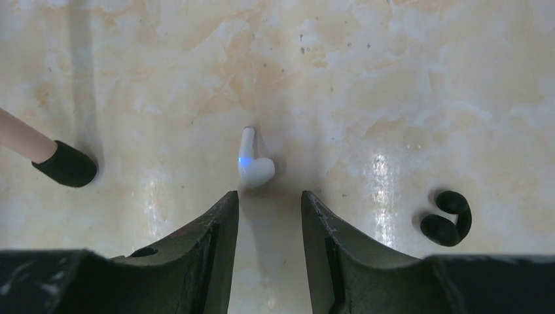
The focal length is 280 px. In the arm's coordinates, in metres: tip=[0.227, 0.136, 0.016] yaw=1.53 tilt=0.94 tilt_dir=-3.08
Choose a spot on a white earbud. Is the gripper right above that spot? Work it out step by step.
White earbud: pixel (257, 170)
Where the gripper would land: (271, 197)
Offset right in the image: about -0.007 m
Offset up in the image: about 0.015 m
Image right, in the arm's axes = (cos(yaw), sin(yaw)) = (cos(1.53), sin(1.53)) = (0.041, 0.999)
Image up, in the arm's axes = (-sin(yaw), cos(yaw)) = (-0.999, 0.041)
Move = offset right * image right + offset up * image up = -0.007 * (0.041, 0.999) + 0.015 * (-0.999, 0.041) = (-0.015, -0.006) m
Goal = tip + move = (0.227, 0.136) + (-0.015, -0.006) = (0.212, 0.130) m
Length of the move = sqrt((-0.015)^2 + (-0.006)^2) = 0.016 m
Lined up (within 0.02 m)? 0.016 < 0.02, so yes
